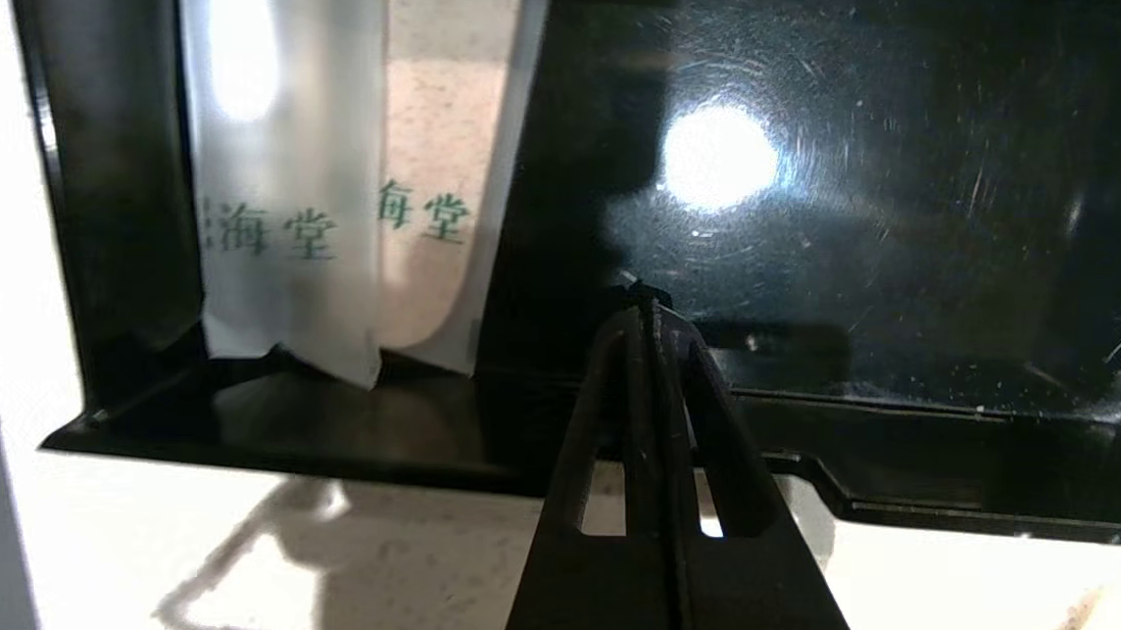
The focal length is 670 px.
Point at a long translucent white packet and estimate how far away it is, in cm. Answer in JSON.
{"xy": [283, 43], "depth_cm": 14.9}
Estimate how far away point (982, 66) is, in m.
0.148
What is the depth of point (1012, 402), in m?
0.176
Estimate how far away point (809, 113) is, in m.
0.153
